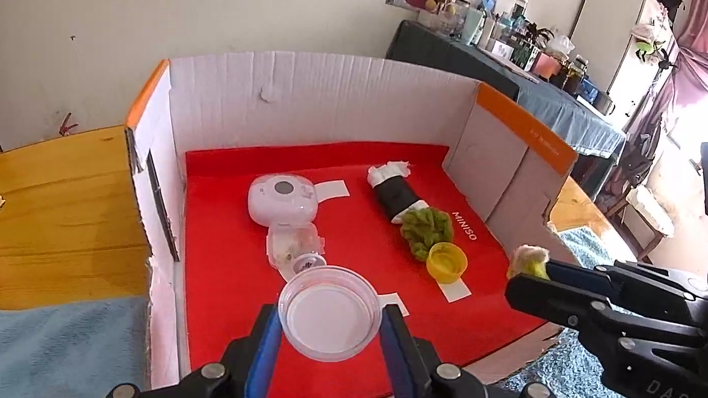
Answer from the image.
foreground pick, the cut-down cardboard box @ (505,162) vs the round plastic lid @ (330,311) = the round plastic lid
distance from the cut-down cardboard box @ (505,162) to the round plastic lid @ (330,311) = 9 inches
